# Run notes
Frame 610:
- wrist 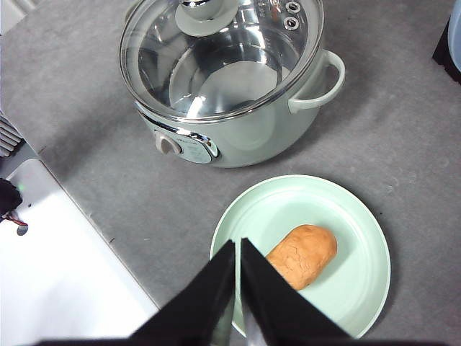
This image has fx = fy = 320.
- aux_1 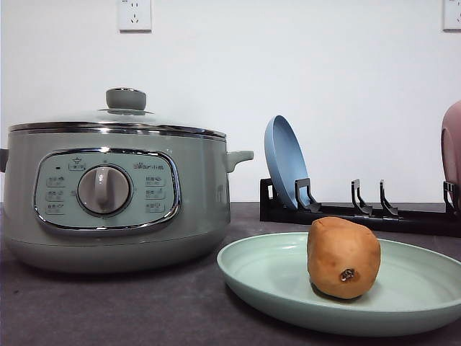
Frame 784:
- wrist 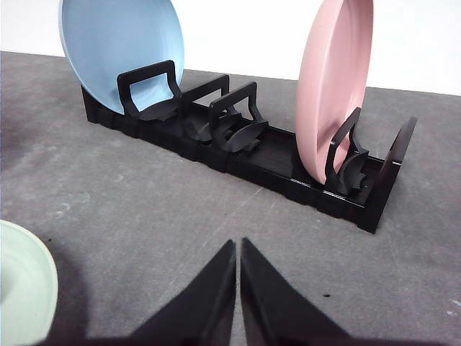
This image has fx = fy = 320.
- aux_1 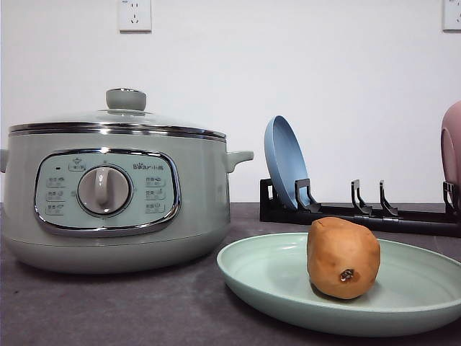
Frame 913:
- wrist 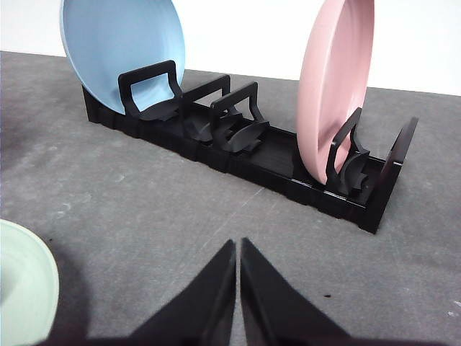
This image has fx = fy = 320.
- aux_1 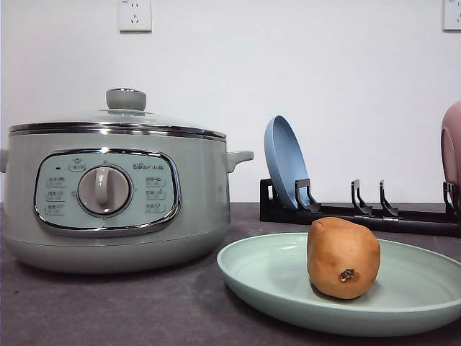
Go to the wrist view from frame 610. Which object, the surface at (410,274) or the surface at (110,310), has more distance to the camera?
surface at (110,310)

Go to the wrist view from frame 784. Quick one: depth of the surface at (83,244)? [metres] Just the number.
0.276

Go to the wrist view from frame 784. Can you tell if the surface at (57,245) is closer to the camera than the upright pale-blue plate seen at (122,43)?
yep

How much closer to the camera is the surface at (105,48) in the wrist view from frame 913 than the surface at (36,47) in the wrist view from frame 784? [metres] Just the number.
0.293

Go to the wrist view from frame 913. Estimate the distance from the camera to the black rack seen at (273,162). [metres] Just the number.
0.400

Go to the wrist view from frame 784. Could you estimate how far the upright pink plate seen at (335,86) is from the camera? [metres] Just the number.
0.369

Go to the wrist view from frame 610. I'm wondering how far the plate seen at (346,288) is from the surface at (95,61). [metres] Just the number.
0.560

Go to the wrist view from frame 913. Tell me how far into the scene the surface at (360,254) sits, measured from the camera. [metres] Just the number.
0.288

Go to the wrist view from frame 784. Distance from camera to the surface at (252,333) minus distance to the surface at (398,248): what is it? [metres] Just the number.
-0.209

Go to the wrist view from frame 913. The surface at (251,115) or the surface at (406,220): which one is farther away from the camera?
surface at (251,115)

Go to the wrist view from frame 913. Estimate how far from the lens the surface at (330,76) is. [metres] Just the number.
0.344

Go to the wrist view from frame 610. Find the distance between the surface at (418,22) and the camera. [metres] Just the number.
0.483

